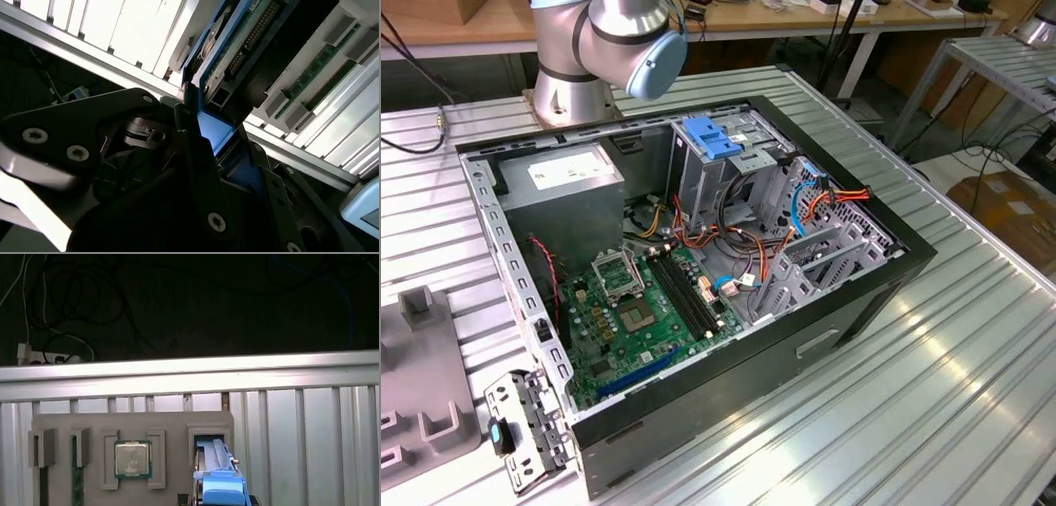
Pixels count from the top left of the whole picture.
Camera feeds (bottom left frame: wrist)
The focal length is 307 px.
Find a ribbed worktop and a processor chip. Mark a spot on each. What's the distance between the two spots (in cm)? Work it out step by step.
Ribbed worktop: pixel (341, 455), depth: about 33.0 cm
Processor chip: pixel (133, 459), depth: about 30.2 cm
Gap in the image plane: about 21.9 cm
Depth gap = 33.0 - 30.2 = 2.8 cm
Total distance = sqrt(gap in the image plane^2 + depth gap^2) = sqrt(21.9^2 + 2.8^2) = 22.1 cm
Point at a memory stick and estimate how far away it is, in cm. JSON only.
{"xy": [75, 489], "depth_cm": 29.2}
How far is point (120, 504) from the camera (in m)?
0.311
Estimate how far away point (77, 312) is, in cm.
115.4
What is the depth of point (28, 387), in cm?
32.0
